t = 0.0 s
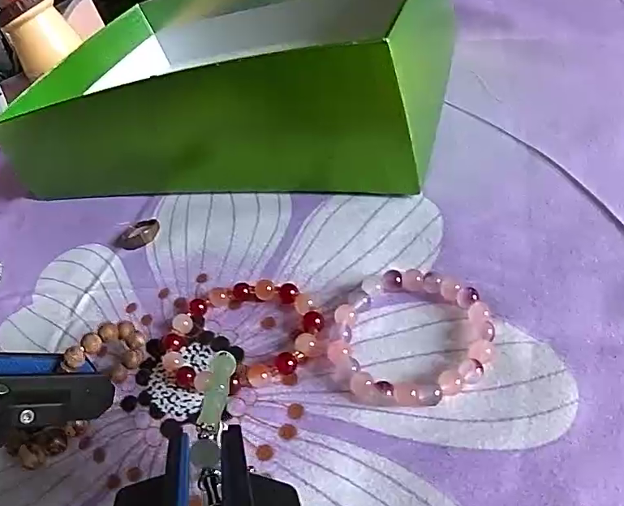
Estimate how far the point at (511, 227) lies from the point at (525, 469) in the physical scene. approx 10.0 centimetres
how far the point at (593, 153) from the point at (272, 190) They're about 16.4 centimetres apart.
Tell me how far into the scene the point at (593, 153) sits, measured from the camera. The point at (593, 153) sits about 21.3 centimetres away.
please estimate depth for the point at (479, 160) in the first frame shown It's 22.9 centimetres away.
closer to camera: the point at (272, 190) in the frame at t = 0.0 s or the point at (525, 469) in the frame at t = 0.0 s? The point at (525, 469) in the frame at t = 0.0 s sits closer.
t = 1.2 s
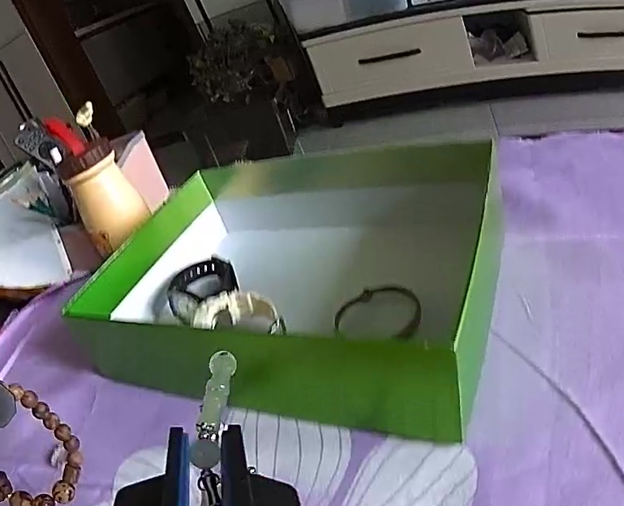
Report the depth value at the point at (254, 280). Its depth is about 42.1 centimetres.
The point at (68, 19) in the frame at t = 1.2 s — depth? 246.3 centimetres from the camera.
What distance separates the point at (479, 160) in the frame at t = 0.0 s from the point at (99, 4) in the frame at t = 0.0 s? Around 343.9 centimetres.
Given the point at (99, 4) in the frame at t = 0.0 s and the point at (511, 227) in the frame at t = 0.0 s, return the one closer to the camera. The closer one is the point at (511, 227) in the frame at t = 0.0 s.
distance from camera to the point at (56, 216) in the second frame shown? Around 52.5 centimetres.
